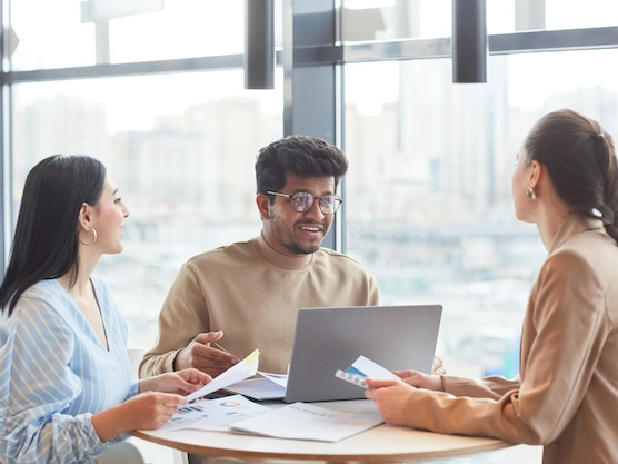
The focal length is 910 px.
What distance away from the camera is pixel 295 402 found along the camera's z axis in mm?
2336

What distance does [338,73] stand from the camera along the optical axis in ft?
12.8

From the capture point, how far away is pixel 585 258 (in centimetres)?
195

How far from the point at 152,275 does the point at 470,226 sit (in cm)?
165

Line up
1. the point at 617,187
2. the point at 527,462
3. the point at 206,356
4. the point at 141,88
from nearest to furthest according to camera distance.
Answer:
the point at 617,187, the point at 206,356, the point at 527,462, the point at 141,88

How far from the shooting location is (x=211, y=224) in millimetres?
4326

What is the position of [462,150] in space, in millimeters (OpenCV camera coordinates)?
(623, -329, 3693)

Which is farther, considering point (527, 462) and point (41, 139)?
point (41, 139)

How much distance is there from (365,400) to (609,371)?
68cm

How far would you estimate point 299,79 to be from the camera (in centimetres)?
377

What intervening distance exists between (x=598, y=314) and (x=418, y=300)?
6.30ft

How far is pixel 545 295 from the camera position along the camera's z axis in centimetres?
195

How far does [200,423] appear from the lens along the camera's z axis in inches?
83.2

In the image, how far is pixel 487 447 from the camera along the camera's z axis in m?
1.93

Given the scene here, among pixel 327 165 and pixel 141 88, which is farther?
pixel 141 88

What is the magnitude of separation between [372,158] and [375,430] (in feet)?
6.39

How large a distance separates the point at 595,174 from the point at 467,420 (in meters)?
0.62

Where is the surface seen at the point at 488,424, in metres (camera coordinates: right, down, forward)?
(0.39, 0.41, 1.96)

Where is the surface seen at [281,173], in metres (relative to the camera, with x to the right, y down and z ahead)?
(-0.08, -0.18, 2.82)

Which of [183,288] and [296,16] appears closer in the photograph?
[183,288]

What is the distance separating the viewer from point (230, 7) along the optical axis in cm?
418

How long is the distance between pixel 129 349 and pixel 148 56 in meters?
1.73

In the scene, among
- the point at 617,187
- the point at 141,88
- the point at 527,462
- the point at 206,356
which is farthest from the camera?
the point at 141,88
